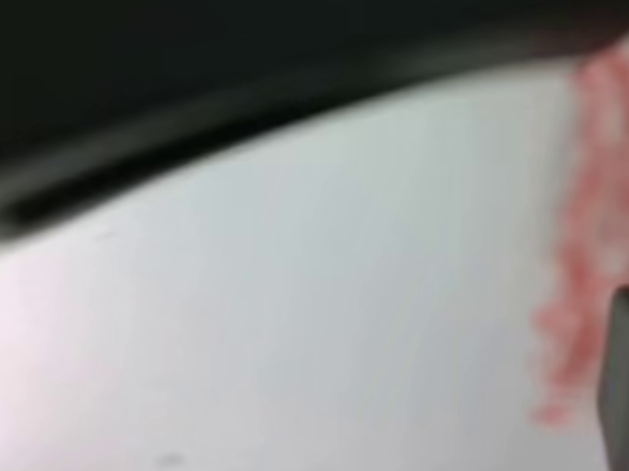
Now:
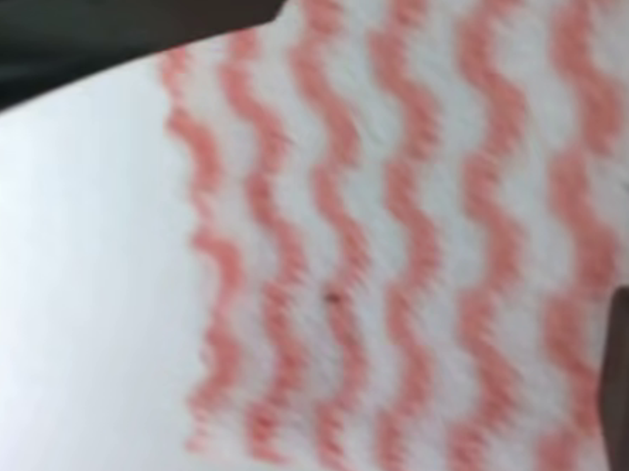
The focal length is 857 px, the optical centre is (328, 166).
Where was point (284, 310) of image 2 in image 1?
[580, 259]
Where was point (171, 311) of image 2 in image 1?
[439, 247]
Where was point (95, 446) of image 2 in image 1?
[323, 381]
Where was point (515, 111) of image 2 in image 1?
out of view
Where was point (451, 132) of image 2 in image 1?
out of view
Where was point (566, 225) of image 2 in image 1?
out of view
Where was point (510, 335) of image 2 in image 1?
out of view
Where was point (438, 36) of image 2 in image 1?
out of view
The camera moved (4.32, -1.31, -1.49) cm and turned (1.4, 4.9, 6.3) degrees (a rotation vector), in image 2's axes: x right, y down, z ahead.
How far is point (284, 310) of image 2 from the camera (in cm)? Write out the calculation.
In image 1: (580, 259)
Lens distortion: small
With the camera's turn undone = (580, 259) rotated by (-1.4, -4.9, -6.3) degrees = (512, 254)
Disparity in x = 512 - 284 = 228 px
Pixels from centre = 512 - 328 = 184 px
Depth = (focal length * move right - pixels from centre * move ahead) / disparity = (857 * 4.32 - 184 * (-1.49)) / 228 = (3702.24 - (-274.16)) / 228 = 3976.4 / 228 = 17.4 cm
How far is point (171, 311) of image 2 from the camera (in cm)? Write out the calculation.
In image 1: (439, 247)
Lens distortion: small
With the camera's turn undone = (439, 247) rotated by (-1.4, -4.9, -6.3) degrees = (375, 259)
Disparity in x = 375 - 171 = 204 px
Pixels from centre = 375 - 328 = 47 px
Depth = (focal length * move right - pixels from centre * move ahead) / disparity = (857 * 4.32 - 47 * (-1.49)) / 204 = (3702.24 - (-70.03)) / 204 = 3772.27 / 204 = 18.5 cm
